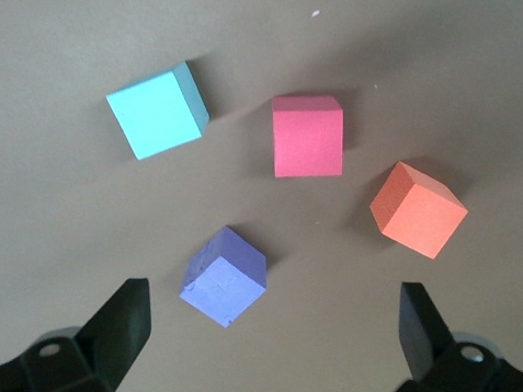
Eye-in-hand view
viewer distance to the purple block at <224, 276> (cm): 40.6
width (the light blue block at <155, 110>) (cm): 7.5
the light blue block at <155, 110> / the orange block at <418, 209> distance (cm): 25.1
